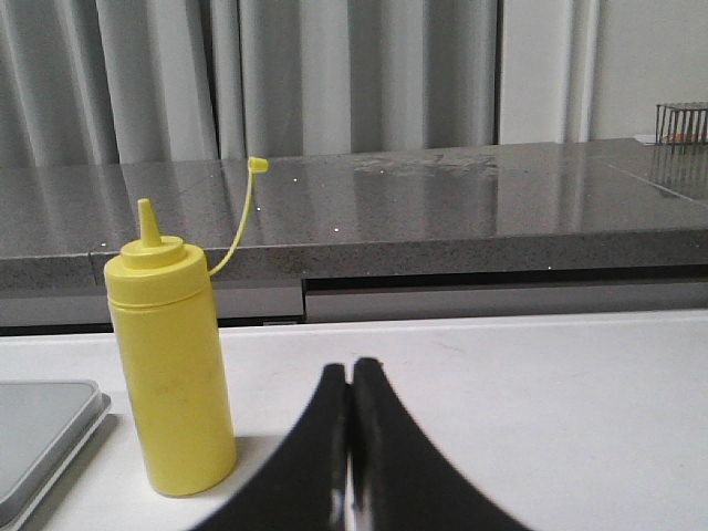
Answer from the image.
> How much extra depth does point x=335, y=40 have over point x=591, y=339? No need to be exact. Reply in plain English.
Relative to the camera, point x=335, y=40 is deeper than point x=591, y=339 by 22 inches.
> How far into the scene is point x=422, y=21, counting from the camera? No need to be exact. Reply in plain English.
Seen from the camera, point x=422, y=21 lies at a depth of 42 inches.
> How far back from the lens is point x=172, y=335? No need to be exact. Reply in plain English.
In this image, the depth of point x=172, y=335 is roughly 13 inches.
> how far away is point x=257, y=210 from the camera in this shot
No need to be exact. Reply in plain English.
Relative to the camera, point x=257, y=210 sits at a depth of 29 inches.
